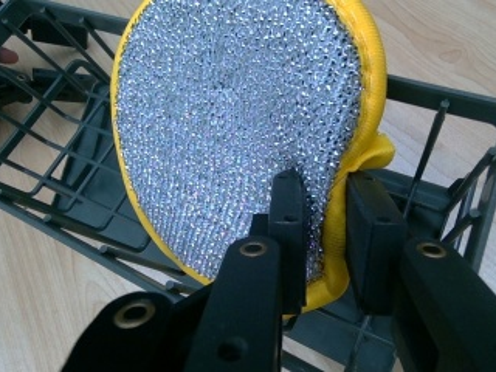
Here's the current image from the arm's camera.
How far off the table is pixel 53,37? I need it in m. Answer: around 0.025 m
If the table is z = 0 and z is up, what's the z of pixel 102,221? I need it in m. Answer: around 0.016 m
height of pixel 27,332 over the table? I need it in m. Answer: around 0.000 m
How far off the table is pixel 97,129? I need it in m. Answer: around 0.034 m
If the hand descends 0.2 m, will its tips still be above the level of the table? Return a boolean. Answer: false
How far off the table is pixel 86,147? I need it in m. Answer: around 0.029 m
